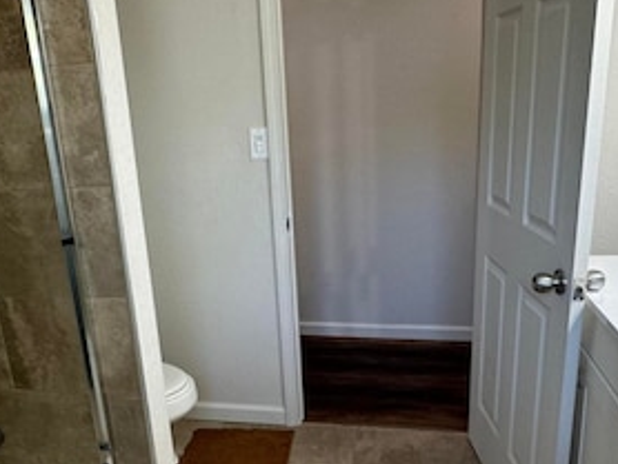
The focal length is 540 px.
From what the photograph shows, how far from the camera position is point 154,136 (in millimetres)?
2187

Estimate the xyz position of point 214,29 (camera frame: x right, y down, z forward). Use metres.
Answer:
(-0.37, -0.75, 2.06)

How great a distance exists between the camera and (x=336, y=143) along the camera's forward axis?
3075 mm

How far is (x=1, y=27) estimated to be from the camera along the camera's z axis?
4.22ft

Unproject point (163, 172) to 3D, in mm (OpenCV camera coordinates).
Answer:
(-619, -238, 2217)

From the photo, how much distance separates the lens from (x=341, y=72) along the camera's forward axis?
9.82 ft

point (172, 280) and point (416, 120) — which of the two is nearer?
point (172, 280)

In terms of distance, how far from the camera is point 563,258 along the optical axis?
4.61ft

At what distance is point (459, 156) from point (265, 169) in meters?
1.29

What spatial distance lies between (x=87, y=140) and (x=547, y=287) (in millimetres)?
1226

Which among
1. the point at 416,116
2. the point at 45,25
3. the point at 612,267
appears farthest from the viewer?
the point at 416,116

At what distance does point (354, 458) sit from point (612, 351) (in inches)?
46.4

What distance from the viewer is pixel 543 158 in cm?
150

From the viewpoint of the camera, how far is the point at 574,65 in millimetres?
1343

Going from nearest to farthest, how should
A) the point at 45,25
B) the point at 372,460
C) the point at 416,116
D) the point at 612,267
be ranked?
the point at 45,25 → the point at 612,267 → the point at 372,460 → the point at 416,116

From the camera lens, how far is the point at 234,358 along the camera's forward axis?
7.77ft

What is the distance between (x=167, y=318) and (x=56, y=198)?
113 centimetres

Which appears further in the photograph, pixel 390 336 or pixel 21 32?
pixel 390 336

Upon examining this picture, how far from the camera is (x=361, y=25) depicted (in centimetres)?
293

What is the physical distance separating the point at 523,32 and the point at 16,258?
1.55m

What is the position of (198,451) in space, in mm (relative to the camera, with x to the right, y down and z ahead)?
(-480, 944, 2205)

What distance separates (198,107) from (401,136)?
1.27 metres

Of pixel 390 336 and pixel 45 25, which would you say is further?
pixel 390 336
